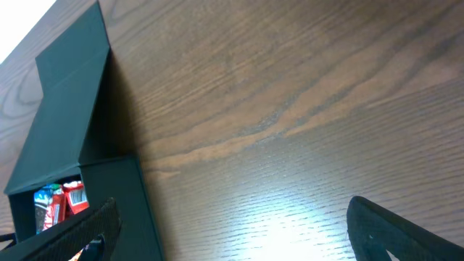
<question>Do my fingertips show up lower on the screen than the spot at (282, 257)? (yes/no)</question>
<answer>no</answer>
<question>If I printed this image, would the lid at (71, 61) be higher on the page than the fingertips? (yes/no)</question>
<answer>yes</answer>
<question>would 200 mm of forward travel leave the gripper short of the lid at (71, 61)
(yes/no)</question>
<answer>yes</answer>
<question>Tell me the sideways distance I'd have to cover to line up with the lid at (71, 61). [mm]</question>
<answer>left 268 mm</answer>
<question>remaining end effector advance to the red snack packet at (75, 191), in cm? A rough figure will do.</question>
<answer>19 cm</answer>
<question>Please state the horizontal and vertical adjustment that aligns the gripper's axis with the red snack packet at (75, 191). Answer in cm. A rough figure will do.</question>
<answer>left 22 cm; down 14 cm</answer>
